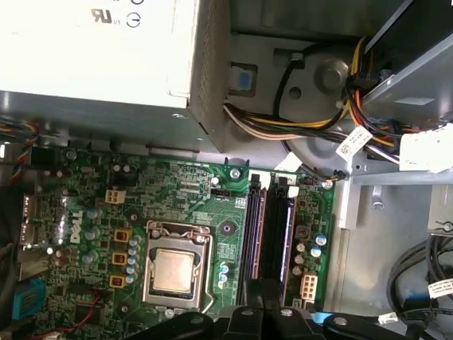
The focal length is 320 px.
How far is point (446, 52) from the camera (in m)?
0.122
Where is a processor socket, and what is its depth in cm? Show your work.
Location: (177, 268)
Edge pixels: (177, 307), (181, 224)
Size in pixels = √((181 − 177)² + (307 − 224)²) = 83 px
Actual size ≈ 6.6 cm
Distance = focal length × actual size ÷ size in pixels = 320 × 6.6 ÷ 83 = 25.4 cm
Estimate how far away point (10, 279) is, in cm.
20.3
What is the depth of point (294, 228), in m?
0.244
